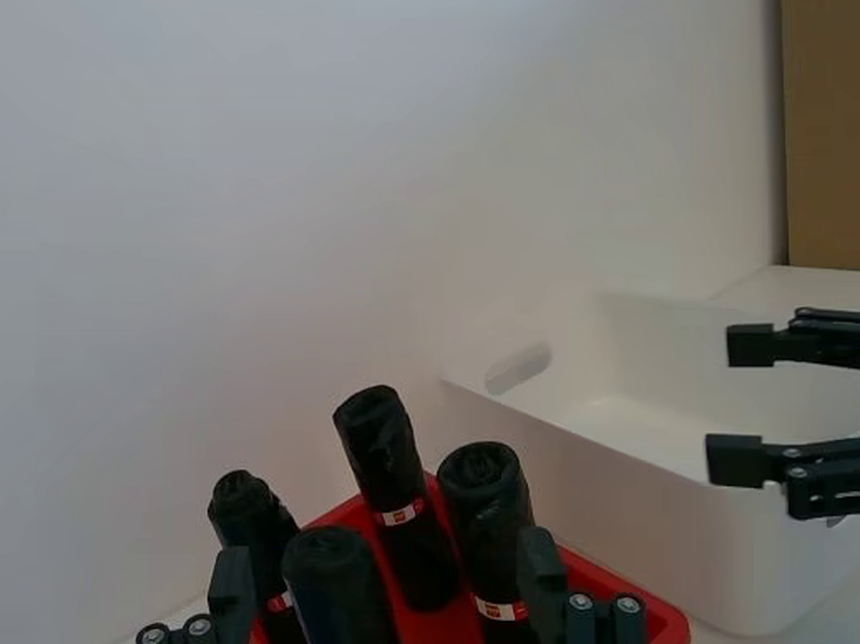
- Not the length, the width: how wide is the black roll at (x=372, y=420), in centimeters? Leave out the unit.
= 3.8
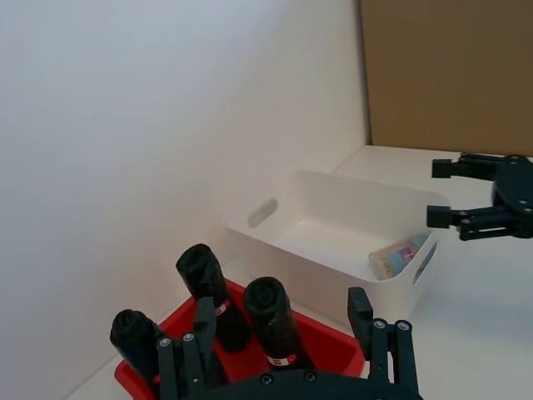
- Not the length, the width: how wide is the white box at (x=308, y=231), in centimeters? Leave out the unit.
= 27.6
